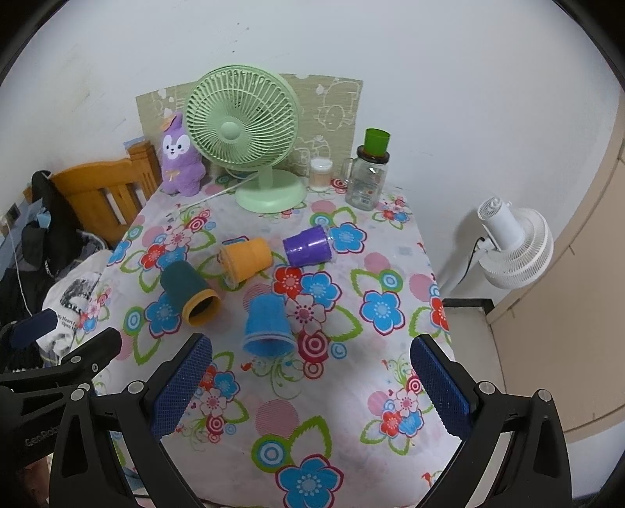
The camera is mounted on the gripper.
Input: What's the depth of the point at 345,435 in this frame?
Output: Roughly 26 cm.
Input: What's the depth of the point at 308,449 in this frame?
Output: Roughly 25 cm.
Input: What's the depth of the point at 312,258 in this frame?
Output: Roughly 40 cm.
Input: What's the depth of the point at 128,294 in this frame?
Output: Roughly 37 cm.
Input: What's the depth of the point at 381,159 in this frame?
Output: Roughly 45 cm.
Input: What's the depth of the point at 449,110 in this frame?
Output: Roughly 44 cm.
